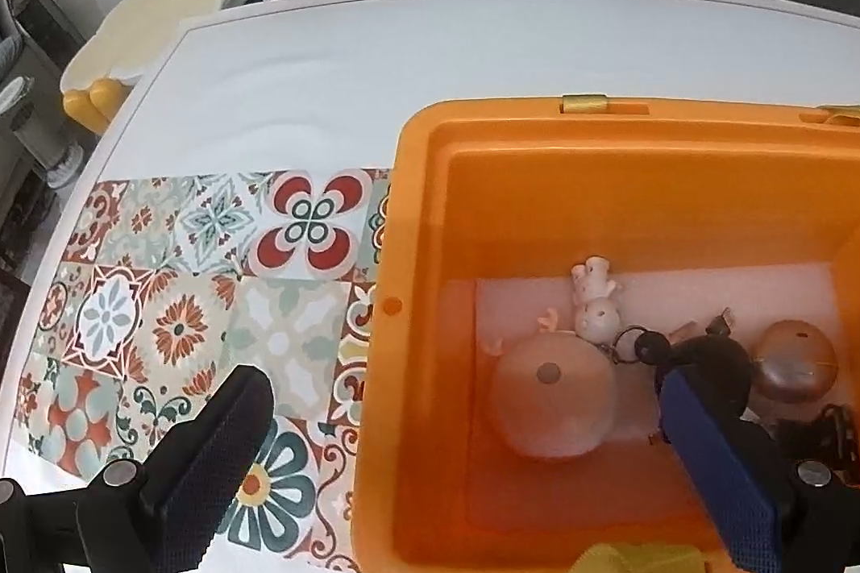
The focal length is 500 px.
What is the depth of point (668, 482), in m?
0.236
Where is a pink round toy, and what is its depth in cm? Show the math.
Position in the image: (554, 384)
Endpoints: (489, 395), (616, 395)
Span in the image = 616 - 489 = 127 px
Real span ≈ 6.6 cm
Depth = focal length * real span / span in the image = 500 * 6.6 / 127 = 26.0 cm
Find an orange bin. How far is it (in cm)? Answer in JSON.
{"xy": [501, 188], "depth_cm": 23.4}
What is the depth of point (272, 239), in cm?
36.3
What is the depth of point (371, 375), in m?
0.153
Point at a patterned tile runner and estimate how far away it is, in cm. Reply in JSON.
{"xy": [183, 280], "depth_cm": 35.2}
